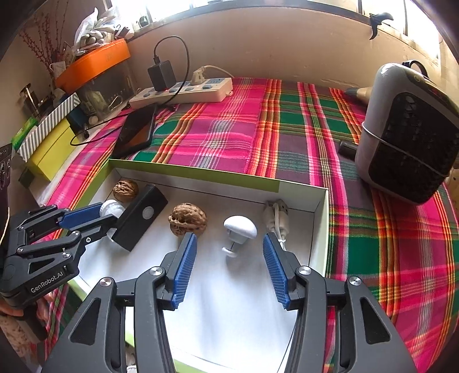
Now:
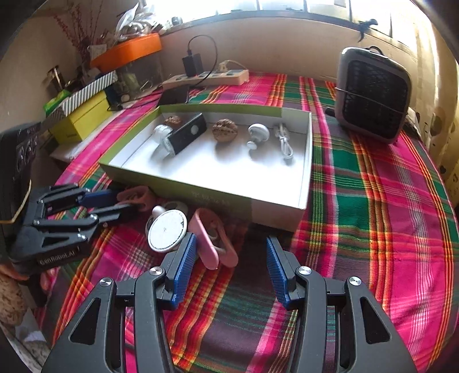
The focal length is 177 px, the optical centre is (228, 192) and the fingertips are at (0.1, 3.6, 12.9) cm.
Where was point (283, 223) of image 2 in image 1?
out of view
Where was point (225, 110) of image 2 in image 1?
[192, 176]
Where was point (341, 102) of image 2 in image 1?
[370, 153]
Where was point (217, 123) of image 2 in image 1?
[173, 214]
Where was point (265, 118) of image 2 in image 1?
[252, 192]
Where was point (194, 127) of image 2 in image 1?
[147, 210]
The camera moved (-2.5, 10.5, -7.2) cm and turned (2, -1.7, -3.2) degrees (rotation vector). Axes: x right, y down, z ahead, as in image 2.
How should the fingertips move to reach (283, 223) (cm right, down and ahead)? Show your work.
In image 1: out of view, so can't triangulate
Depth ≈ 12.9 cm
Right of the camera ≈ 4.2 cm
Down from the camera ≈ 2.3 cm
From the fingertips = (right, down, depth) - fingertips = (4.2, 2.3, 12.9) - (0.1, 3.6, 12.9) = (4.1, -1.3, 0.0) cm
Is that point where the fingertips would close? maybe
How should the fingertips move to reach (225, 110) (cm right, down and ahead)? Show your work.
In image 1: (192, 176)
Lens distortion: too large to triangulate
Depth ≈ 23.2 cm
Right of the camera ≈ -0.4 cm
Down from the camera ≈ -11.6 cm
From the fingertips = (right, down, depth) - fingertips = (-0.4, -11.6, 23.2) - (0.1, 3.6, 12.9) = (-0.5, -15.2, 10.3) cm
Is that point where the fingertips would close? no
